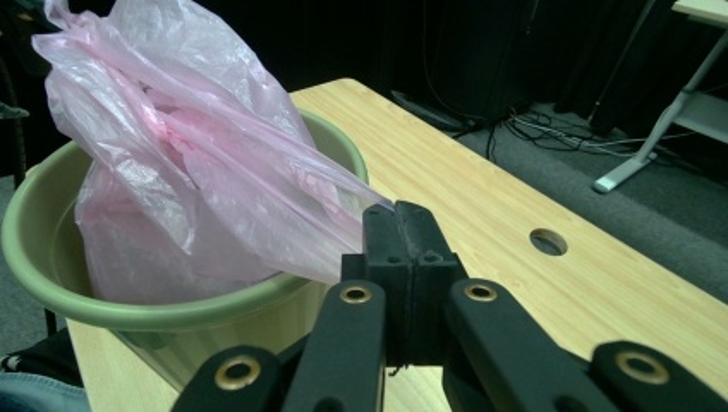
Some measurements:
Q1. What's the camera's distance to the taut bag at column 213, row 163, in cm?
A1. 16.2 cm.

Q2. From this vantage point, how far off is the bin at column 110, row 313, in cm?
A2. 16.5 cm.

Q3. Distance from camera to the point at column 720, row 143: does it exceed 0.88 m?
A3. Yes.

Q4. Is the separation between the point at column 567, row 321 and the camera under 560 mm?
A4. Yes.

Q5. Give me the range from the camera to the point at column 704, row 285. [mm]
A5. 1310 mm.

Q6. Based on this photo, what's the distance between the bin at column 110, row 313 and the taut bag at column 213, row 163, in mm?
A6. 81 mm.

